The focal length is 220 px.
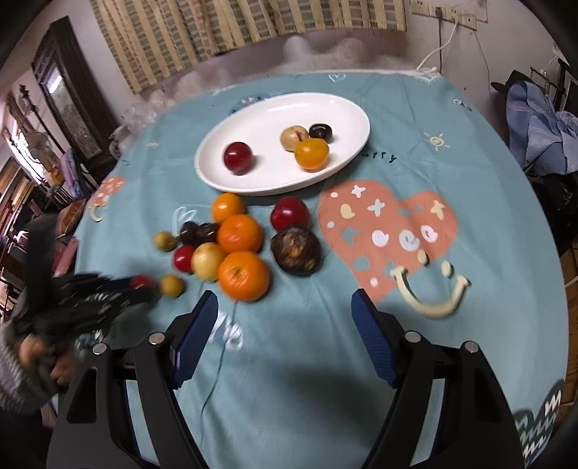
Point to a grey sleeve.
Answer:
[18, 385]

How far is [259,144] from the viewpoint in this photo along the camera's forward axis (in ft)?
1.065

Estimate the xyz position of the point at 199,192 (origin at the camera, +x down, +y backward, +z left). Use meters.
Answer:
(-0.063, -0.303, 0.126)

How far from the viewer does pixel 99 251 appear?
0.985ft

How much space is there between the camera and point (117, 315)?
0.514 feet

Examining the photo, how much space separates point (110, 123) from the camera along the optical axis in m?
1.027

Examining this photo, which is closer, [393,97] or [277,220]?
[277,220]

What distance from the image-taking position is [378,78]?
38.8 cm

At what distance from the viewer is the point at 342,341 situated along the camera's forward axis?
0.158 metres

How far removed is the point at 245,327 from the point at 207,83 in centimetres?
124.6

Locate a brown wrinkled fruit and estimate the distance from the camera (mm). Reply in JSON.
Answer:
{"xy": [296, 250], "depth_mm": 184}

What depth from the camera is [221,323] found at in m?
0.192

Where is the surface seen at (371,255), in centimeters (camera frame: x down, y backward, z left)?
(1.8, -19.1, -7.8)

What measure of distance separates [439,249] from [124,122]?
6.177ft

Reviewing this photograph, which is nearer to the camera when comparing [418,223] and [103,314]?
[103,314]

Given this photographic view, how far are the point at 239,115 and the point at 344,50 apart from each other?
2.580 ft

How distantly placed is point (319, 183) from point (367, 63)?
93.6 centimetres

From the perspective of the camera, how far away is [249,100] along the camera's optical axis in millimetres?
426
